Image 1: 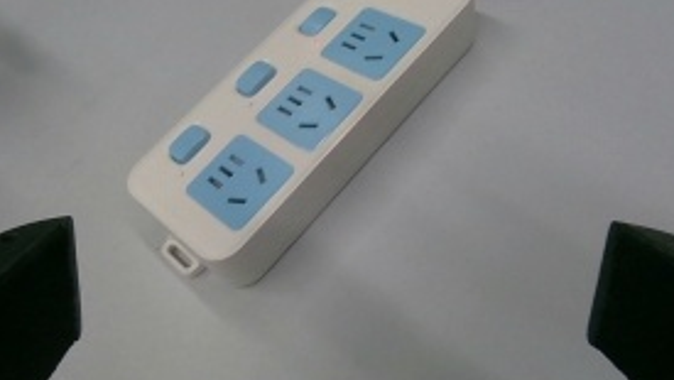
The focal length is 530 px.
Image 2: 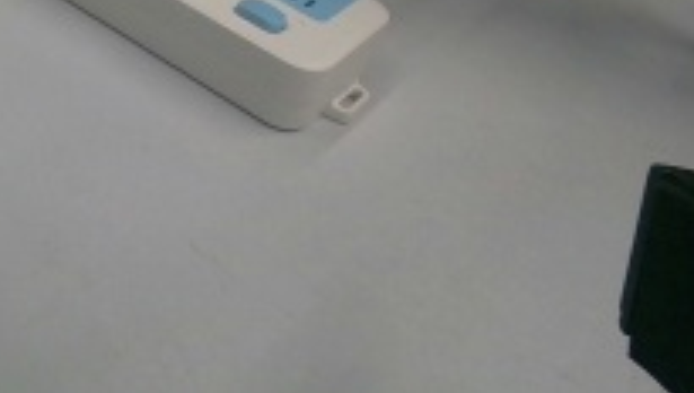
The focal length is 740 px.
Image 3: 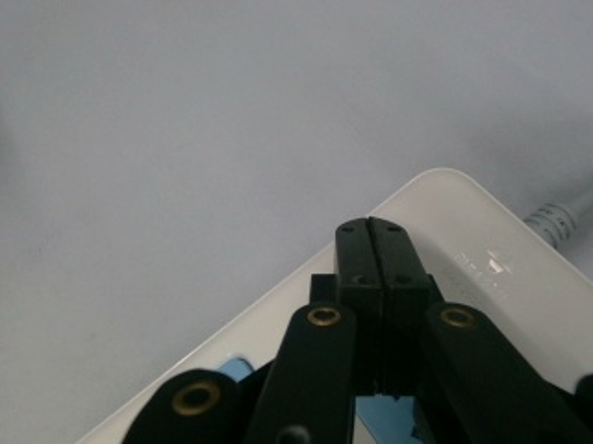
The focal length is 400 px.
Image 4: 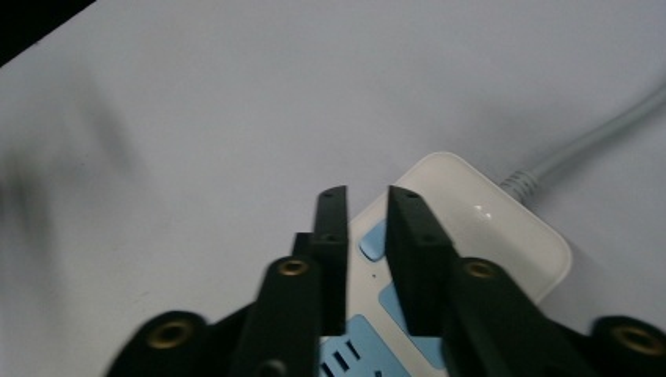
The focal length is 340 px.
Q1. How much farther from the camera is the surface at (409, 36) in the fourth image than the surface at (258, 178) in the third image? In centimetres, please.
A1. 5.2 cm.

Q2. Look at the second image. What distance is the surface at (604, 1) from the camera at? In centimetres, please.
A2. 44.1 cm.

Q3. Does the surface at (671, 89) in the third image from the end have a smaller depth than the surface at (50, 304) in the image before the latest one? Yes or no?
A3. No.

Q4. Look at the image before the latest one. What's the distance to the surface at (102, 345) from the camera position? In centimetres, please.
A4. 15.7 cm.

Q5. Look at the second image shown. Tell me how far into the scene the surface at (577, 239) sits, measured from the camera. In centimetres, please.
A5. 27.8 cm.

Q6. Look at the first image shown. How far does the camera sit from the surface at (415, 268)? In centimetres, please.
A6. 20.9 cm.

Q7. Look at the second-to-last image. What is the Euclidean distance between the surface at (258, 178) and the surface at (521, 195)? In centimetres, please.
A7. 10.2 cm.

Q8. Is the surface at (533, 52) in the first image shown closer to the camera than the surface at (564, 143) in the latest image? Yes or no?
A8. No.

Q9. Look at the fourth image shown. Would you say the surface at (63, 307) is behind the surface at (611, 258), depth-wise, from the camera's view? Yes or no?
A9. Yes.

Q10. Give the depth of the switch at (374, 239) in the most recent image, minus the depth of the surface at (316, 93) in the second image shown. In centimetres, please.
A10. -11.2 cm.

